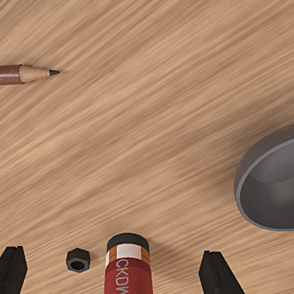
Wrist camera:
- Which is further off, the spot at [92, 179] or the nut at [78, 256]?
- The nut at [78, 256].
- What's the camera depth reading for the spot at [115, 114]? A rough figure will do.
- About 23 cm.
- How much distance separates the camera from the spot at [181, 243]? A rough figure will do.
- About 32 cm.
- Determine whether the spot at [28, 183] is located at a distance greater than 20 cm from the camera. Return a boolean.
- True
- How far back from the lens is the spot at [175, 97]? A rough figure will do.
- About 23 cm.
